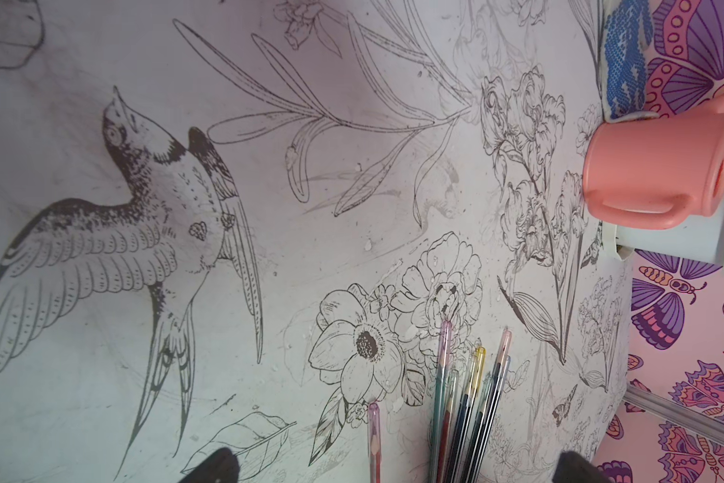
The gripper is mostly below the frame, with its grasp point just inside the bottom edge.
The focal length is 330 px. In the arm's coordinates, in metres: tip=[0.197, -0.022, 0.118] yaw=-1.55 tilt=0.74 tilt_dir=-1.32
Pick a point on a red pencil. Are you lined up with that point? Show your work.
Red pencil: pixel (375, 466)
Spot straight below the gripper: (261, 333)
Gap right in the image ≈ 0.071 m
Gap up in the image ≈ -0.135 m
Image right, in the arm's axes = (cos(yaw), sin(yaw)) = (cos(-1.55), sin(-1.55)) = (0.021, -1.000)
Image up, in the arm's axes = (-sin(yaw), cos(yaw)) = (1.000, 0.021)
Move = gap right * image right + gap up * image up = 0.071 * (0.021, -1.000) + (-0.135) * (1.000, 0.021) = (-0.134, -0.074) m
Goal = tip + move = (0.197, -0.022) + (-0.134, -0.074) = (0.063, -0.096) m
Distance to move = sqrt((-0.134)^2 + (-0.074)^2) = 0.153 m
Lined up (within 0.02 m)? 0.153 >= 0.02, so no
